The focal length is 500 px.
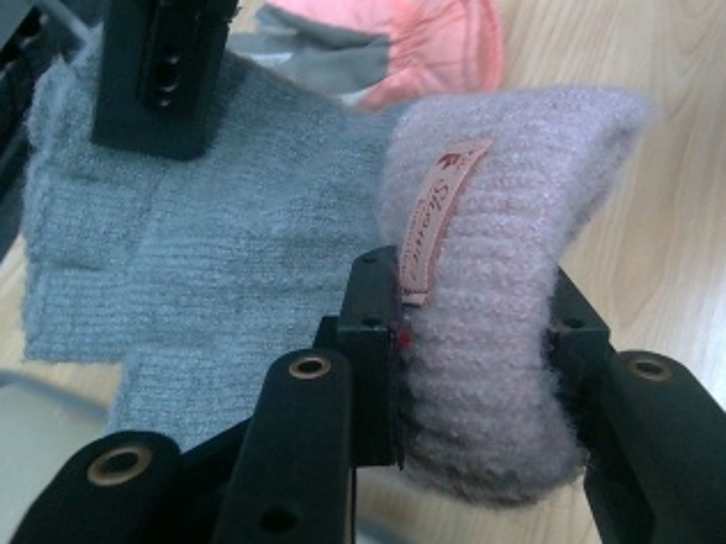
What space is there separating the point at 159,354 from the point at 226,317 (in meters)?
0.018

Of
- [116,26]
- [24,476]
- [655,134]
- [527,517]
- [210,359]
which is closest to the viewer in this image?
[116,26]

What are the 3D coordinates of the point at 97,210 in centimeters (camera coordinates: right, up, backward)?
(-6.7, 1.6, -13.2)

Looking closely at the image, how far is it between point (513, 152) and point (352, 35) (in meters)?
0.280

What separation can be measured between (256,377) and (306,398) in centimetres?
5.4

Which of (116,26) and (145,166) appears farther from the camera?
(145,166)

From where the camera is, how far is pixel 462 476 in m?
0.081

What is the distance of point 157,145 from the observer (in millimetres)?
113

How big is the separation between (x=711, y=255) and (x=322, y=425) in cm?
24.9

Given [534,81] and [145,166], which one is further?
[534,81]

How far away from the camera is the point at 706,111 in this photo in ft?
0.856

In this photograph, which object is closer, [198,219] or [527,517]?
[198,219]

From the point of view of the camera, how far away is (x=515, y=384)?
7.6cm

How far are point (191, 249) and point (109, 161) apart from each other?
29 mm

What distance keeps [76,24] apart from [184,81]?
1.734 meters

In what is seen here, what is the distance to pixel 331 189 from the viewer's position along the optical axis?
0.137m

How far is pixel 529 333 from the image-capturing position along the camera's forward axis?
77 millimetres

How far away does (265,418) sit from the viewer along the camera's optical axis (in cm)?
6.2

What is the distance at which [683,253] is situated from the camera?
238mm

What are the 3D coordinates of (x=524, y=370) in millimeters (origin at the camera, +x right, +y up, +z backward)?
(25, -15, -76)

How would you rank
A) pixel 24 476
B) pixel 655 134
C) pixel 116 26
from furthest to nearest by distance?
pixel 24 476
pixel 655 134
pixel 116 26

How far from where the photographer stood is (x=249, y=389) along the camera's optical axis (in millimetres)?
115

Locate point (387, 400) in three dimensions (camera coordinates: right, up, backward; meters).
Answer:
(0.004, -0.020, -0.076)
